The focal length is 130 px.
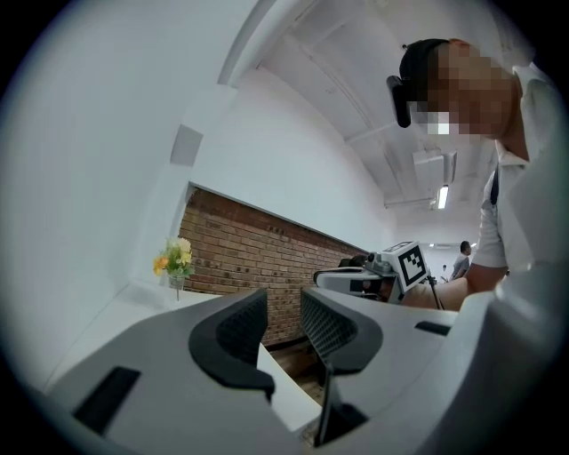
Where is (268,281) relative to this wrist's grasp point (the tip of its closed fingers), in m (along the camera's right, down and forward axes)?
(-0.137, 0.446, 1.066)

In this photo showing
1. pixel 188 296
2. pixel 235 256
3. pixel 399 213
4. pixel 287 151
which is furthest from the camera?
pixel 399 213

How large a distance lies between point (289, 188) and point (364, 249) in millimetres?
1750

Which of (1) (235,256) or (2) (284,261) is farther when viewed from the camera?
(2) (284,261)

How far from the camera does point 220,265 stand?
3.093 feet

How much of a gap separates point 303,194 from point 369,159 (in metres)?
1.891

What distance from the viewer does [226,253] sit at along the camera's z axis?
975 mm

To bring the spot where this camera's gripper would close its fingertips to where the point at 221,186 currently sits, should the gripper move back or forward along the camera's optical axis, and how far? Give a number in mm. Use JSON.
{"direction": "forward", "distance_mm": 721}

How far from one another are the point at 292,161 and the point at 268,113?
1.723 feet

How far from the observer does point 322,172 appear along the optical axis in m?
1.434

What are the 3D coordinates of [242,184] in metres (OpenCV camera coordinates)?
(-0.292, -0.306, 0.915)

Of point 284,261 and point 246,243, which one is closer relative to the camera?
point 246,243

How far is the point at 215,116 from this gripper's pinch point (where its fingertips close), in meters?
0.932

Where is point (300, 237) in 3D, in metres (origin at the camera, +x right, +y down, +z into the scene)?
(0.190, 0.114, 1.407)

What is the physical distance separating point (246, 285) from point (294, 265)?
53.0 cm

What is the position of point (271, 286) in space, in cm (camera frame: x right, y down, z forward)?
(-10.6, 56.0, 119.0)

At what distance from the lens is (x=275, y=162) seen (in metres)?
1.072

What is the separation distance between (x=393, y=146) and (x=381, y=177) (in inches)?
30.34

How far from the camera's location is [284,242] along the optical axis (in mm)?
1282

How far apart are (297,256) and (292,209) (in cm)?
51.0

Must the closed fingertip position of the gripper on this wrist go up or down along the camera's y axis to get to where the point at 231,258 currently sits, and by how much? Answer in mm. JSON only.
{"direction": "down", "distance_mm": 191}

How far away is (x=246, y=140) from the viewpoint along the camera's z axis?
91.9cm

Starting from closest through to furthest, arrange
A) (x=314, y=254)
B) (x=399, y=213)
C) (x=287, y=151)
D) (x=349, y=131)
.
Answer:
(x=287, y=151)
(x=314, y=254)
(x=349, y=131)
(x=399, y=213)

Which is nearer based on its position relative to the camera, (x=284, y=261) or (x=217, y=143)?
(x=217, y=143)

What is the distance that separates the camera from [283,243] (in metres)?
1.278

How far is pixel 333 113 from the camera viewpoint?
57.57 inches

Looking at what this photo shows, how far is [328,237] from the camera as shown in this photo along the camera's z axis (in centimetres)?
168.5
